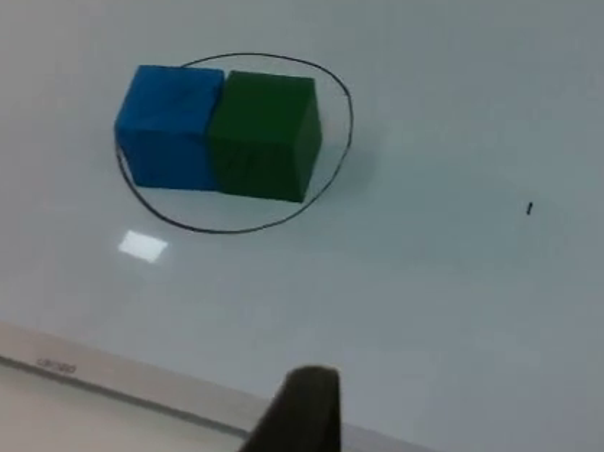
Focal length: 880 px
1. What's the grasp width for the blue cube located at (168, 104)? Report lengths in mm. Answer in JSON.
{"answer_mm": 48}
